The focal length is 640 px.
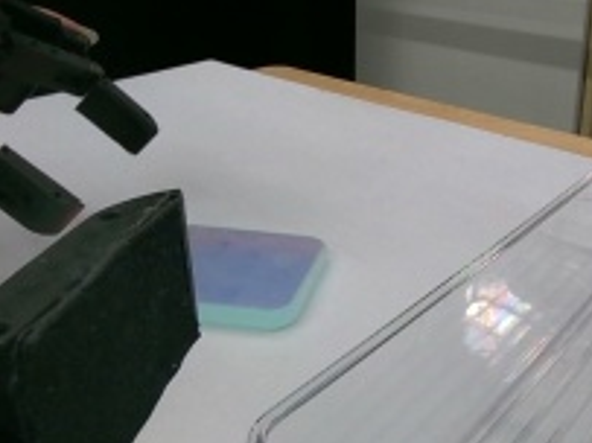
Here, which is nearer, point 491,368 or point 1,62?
point 491,368

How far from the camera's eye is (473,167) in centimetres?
44.4

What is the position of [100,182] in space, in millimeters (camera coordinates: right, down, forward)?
(-130, -28, 468)

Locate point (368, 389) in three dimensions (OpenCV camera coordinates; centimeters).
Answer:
(2.0, 4.4, 17.1)

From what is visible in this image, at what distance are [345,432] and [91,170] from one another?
36.5 centimetres

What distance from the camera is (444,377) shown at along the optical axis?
0.660 ft

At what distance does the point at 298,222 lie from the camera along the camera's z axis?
389mm

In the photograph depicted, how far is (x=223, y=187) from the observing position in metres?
0.444

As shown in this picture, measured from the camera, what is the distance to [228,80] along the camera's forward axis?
694 mm

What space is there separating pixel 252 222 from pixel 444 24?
4.745 ft

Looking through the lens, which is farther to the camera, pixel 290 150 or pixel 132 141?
pixel 290 150

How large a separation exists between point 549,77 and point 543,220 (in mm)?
1427

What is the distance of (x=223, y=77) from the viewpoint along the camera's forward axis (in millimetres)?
703

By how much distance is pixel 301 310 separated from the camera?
0.308 metres

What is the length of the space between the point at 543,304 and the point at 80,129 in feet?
1.444

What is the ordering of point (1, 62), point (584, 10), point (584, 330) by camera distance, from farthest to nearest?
point (584, 10), point (1, 62), point (584, 330)

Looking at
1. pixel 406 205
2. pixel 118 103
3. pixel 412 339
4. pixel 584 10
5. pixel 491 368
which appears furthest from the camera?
pixel 584 10

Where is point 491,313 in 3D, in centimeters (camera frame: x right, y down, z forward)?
(6.7, 3.2, 21.3)

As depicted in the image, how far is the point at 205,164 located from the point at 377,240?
174 millimetres

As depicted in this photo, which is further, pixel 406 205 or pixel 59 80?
pixel 406 205

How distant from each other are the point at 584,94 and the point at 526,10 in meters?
0.258

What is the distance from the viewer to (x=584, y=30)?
1.380 m

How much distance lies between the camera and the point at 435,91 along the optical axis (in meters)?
1.774
